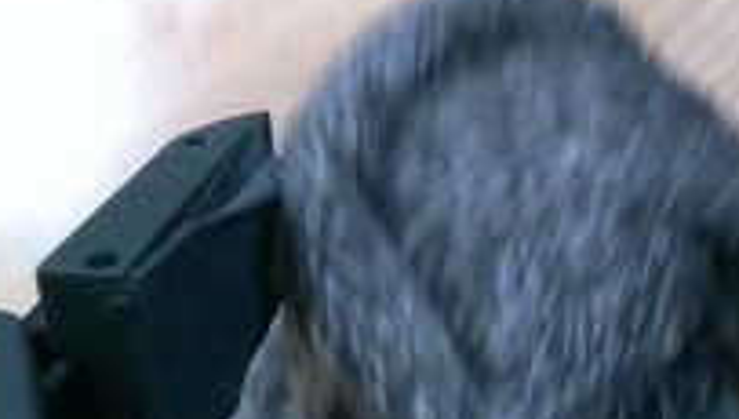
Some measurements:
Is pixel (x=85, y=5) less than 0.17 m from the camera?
Nope.
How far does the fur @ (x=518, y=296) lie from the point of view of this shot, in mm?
132 mm.
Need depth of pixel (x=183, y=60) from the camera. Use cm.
25 cm.
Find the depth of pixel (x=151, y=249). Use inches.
3 in.
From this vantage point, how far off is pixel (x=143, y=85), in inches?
10 in.
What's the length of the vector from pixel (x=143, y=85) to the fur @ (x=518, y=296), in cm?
15 cm.
